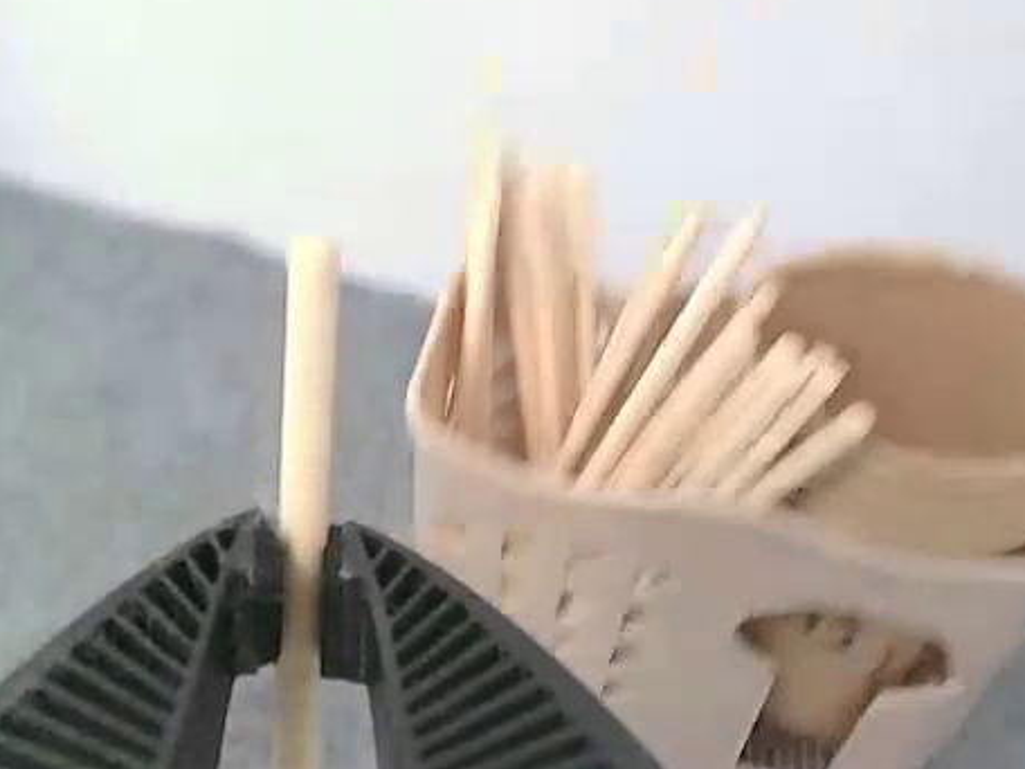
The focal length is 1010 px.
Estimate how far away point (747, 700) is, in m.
0.260
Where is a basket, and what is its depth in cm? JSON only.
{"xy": [643, 592], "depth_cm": 24.0}
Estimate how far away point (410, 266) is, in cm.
51.4
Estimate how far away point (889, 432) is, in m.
0.264
